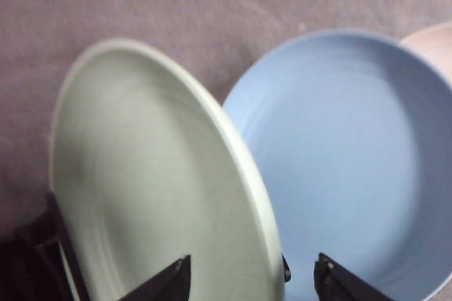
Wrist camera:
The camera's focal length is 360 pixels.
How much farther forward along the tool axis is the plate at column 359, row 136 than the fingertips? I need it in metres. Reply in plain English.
The along-axis distance from the fingertips to the plate at column 359, row 136 works out to 0.143 metres.
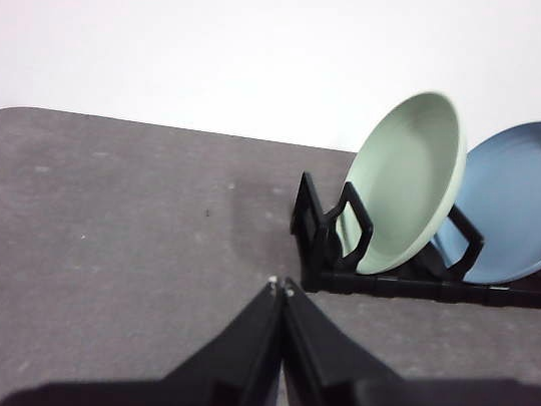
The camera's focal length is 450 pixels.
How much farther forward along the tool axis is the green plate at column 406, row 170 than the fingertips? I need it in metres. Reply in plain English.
The along-axis distance from the fingertips to the green plate at column 406, row 170 works out to 0.371 metres.
